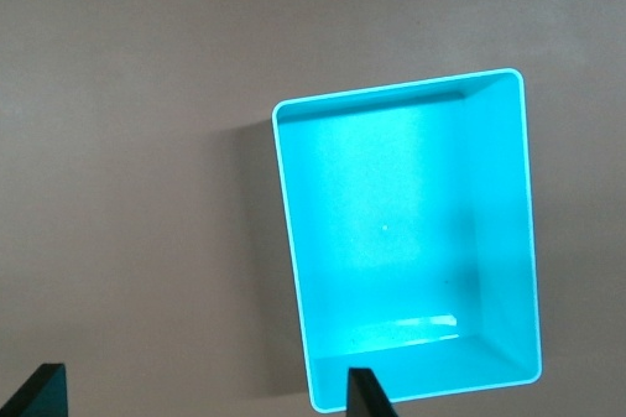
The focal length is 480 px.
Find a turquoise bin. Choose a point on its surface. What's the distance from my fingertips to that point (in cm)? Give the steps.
Where the fingertips would meet: pixel (211, 376), depth ≈ 16.4 cm
Turquoise bin: pixel (406, 187), depth ≈ 57.4 cm
Ahead = object depth - fingertip depth = 57.4 - 16.4 = 41.0 cm
Right of the fingertips ≈ 20.7 cm
Down from the fingertips ≈ -7.8 cm
Total distance = √(ahead² + right² + down²) = √(41.0² + 20.7² + (-7.8)²) = 46.6 cm
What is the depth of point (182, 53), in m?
0.55
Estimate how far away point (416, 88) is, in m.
0.50
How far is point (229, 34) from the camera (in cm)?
55.2
